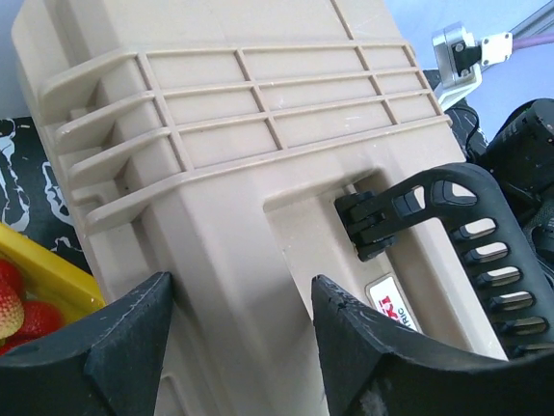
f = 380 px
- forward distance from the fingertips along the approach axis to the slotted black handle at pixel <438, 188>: 1.2 in
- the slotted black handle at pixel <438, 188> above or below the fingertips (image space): above
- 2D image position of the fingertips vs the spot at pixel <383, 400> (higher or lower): higher
